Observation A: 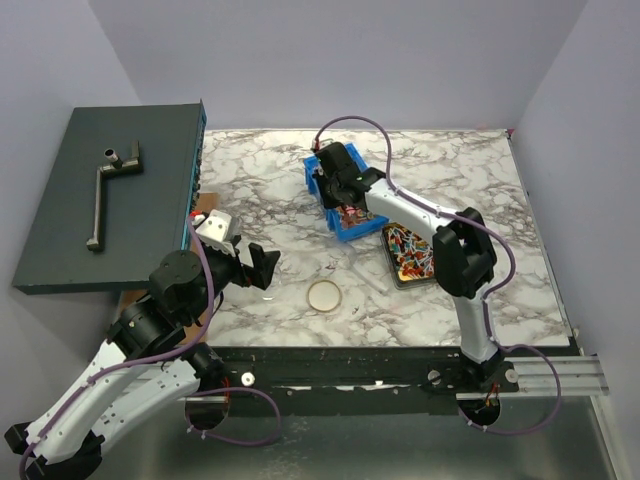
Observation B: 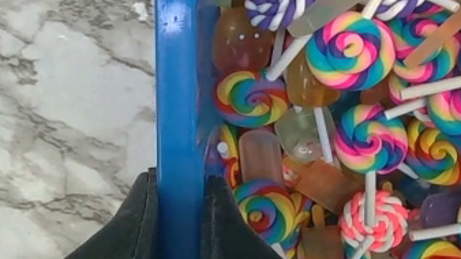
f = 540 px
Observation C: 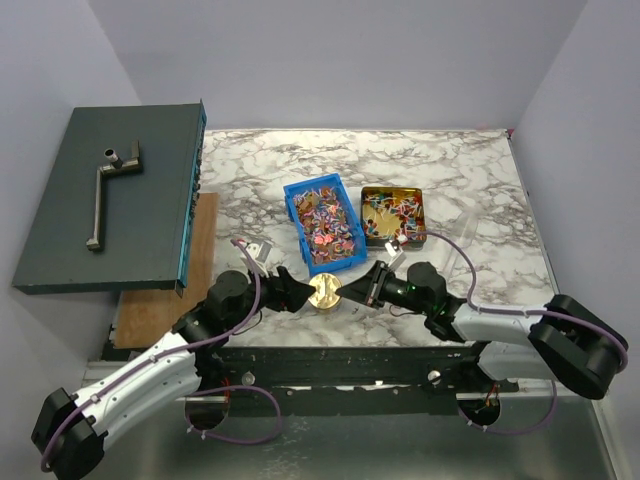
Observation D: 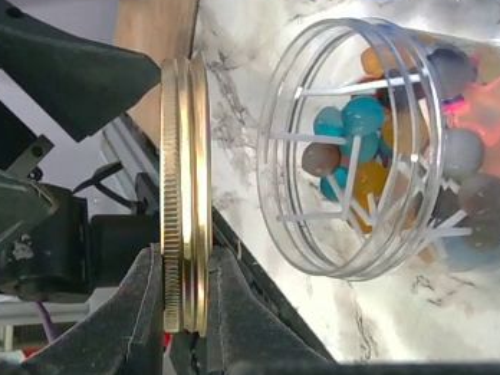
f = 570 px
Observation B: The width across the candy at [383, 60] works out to 2.6cm.
